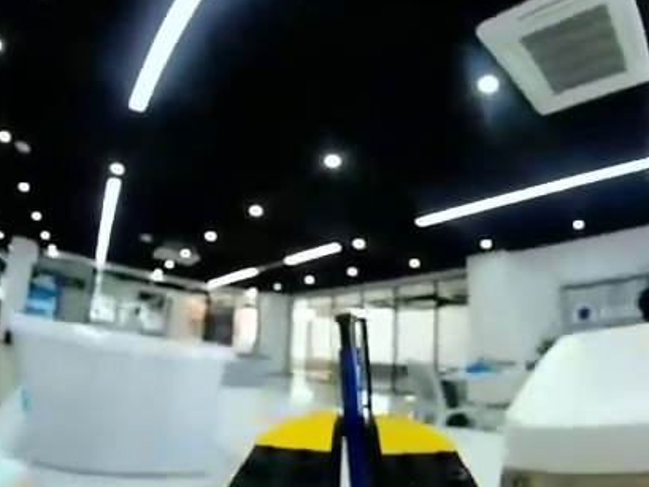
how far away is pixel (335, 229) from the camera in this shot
171.1 in
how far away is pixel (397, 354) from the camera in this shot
204.2 in
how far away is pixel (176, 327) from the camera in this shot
215.3 in
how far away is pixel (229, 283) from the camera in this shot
222.0 in
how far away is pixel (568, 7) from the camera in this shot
39.6 in
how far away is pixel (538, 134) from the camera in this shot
87.8 in
